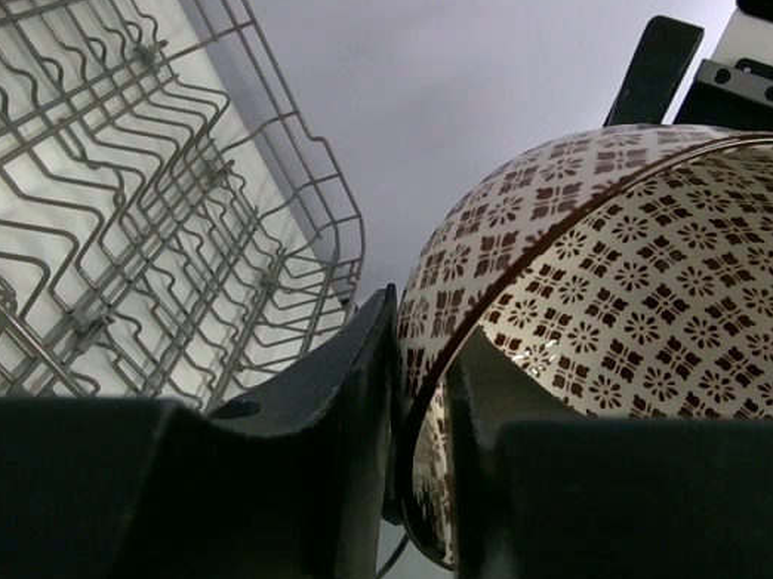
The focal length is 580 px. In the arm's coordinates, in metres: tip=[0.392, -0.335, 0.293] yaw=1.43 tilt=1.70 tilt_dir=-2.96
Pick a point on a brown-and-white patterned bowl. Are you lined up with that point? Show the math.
Brown-and-white patterned bowl: pixel (659, 268)
Going straight down, the gripper lands at: (419, 303)
Offset right in the image ≈ 0.026 m
Offset up in the image ≈ 0.018 m
Image right, in the arm's axes = (cos(yaw), sin(yaw)) = (cos(1.43), sin(1.43)) = (0.140, 0.990)
Image up, in the arm's axes = (-sin(yaw), cos(yaw)) = (-0.990, 0.140)
Move = offset right × image right + offset up × image up = 0.026 × (0.140, 0.990) + 0.018 × (-0.990, 0.140) = (-0.014, 0.028) m
New position = tip + move = (0.392, -0.335) + (-0.014, 0.028) = (0.378, -0.307) m
Distance to move = √((-0.014)² + 0.028²) = 0.031 m
Lined up (within 0.02 m)? 0.031 ≥ 0.02, so no
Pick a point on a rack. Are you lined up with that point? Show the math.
Rack: pixel (169, 239)
Going straight down, the gripper lands at: (419, 303)
Offset right in the image ≈ 0.061 m, after correcting for the viewing angle (in raw pixels, the point is left of the landing spot)
Offset up in the image ≈ 0.287 m
Image right, in the arm's axes = (cos(yaw), sin(yaw)) = (cos(1.43), sin(1.43)) = (0.140, 0.990)
Image up, in the arm's axes = (-sin(yaw), cos(yaw)) = (-0.990, 0.140)
Move = offset right × image right + offset up × image up = 0.061 × (0.140, 0.990) + 0.287 × (-0.990, 0.140) = (-0.276, 0.101) m
New position = tip + move = (0.392, -0.335) + (-0.276, 0.101) = (0.116, -0.234) m
Distance to move = √((-0.276)² + 0.101²) = 0.294 m
Lined up (within 0.02 m)? 0.294 ≥ 0.02, so no
